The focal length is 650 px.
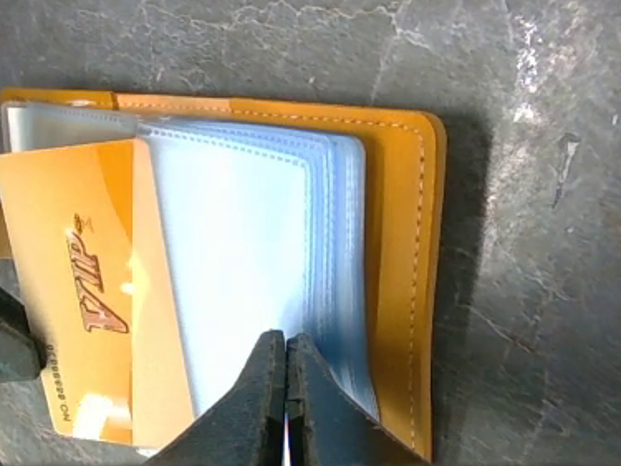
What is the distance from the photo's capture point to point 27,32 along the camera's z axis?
0.214 metres

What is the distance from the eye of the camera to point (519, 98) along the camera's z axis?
11.8cm

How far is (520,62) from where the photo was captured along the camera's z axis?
0.384 feet

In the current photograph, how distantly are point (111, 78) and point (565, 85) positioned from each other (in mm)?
129

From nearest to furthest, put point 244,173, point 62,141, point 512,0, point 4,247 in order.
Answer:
point 512,0
point 244,173
point 62,141
point 4,247

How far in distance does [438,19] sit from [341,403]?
0.244 ft

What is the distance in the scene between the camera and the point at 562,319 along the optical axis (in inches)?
4.70

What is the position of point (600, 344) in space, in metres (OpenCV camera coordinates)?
(0.052, 0.020, 0.116)

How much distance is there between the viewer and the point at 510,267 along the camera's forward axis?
0.407ft

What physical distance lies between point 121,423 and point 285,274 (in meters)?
0.075

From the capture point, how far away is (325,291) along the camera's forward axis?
139 mm

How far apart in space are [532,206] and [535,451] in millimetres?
49

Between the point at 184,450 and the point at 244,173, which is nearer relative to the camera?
the point at 184,450

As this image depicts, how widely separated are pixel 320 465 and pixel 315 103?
9.0cm

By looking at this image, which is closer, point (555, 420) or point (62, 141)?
point (555, 420)

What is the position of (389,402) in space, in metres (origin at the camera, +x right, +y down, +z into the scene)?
(0.017, 0.036, 0.138)

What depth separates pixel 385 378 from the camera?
137 millimetres

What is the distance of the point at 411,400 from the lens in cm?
13.5

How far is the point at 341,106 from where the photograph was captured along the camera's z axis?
0.138m

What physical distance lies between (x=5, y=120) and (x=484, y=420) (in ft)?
0.559

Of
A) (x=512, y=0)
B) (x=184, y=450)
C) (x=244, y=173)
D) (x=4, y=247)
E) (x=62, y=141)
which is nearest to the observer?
(x=184, y=450)

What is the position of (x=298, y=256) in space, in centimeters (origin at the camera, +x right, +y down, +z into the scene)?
(-0.3, 0.5, 14.2)

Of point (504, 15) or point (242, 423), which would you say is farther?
point (504, 15)
